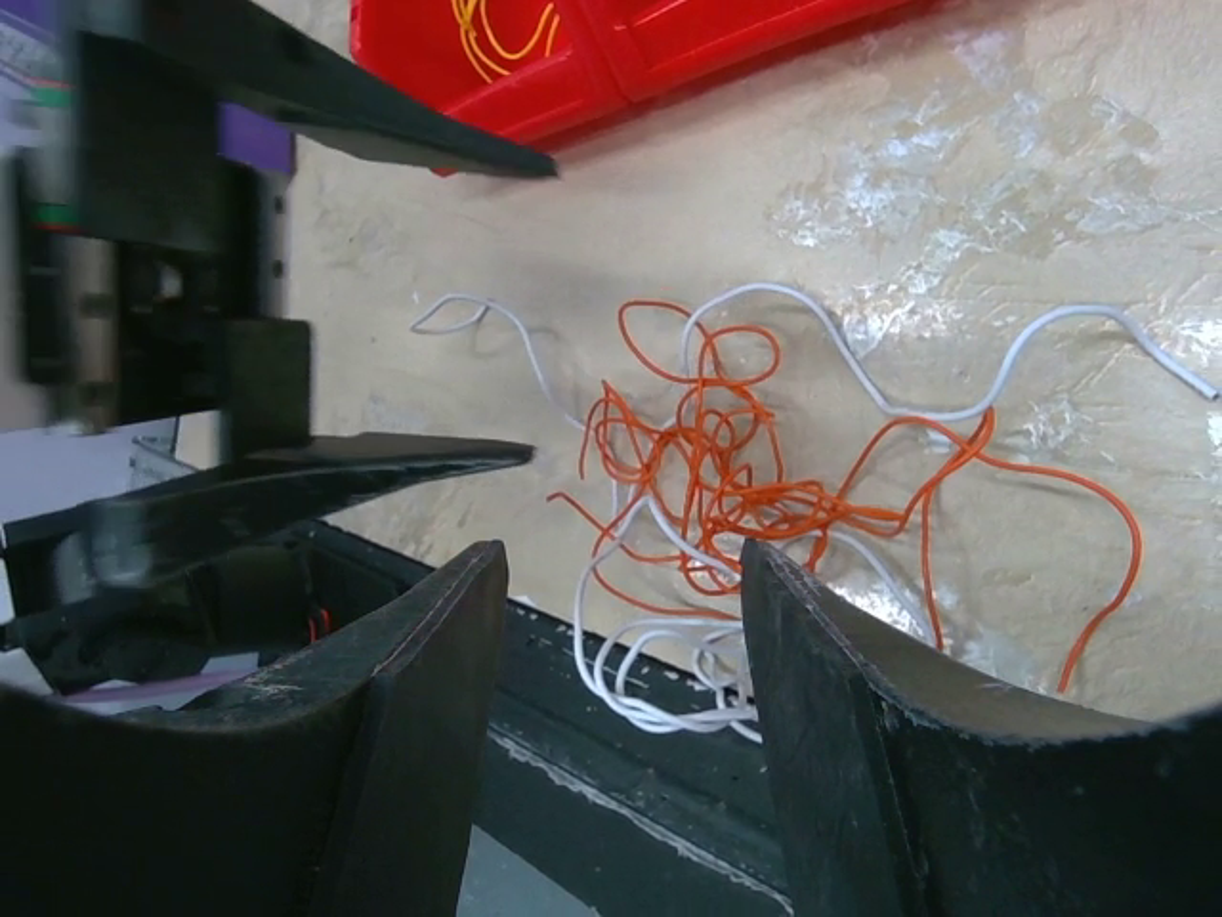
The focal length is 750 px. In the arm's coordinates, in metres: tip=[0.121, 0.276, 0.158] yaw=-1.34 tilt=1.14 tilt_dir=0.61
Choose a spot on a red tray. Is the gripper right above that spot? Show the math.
Red tray: pixel (621, 52)
Spot straight below the gripper: (885, 562)
Offset right in the picture ≈ -0.073 m
Offset up in the picture ≈ 0.194 m
Picture right, in the arm's axes = (cos(yaw), sin(yaw)) = (cos(-1.34), sin(-1.34)) = (0.229, -0.973)
Picture up, in the arm's axes = (-sin(yaw), cos(yaw)) = (0.973, 0.229)
Move = offset right × picture right + offset up × picture up = -0.073 × (0.229, -0.973) + 0.194 × (0.973, 0.229) = (0.172, 0.115) m
New position = tip + move = (0.121, 0.276) + (0.172, 0.115) = (0.293, 0.391) m
Length of the move = √(0.172² + 0.115²) = 0.207 m
Lined up (within 0.02 m)? 0.207 ≥ 0.02, so no
